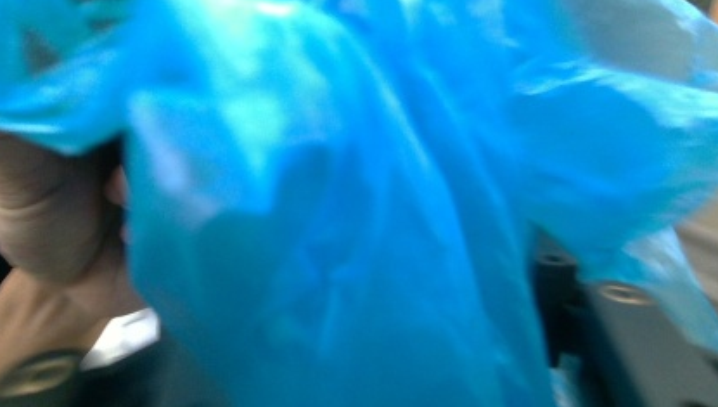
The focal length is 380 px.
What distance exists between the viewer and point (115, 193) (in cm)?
13.8

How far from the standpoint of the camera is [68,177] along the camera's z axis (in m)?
0.122

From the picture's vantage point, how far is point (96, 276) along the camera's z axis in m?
0.151

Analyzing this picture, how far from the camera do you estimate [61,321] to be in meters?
0.166

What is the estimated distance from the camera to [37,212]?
0.400ft

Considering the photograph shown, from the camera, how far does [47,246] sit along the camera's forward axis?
0.428 feet
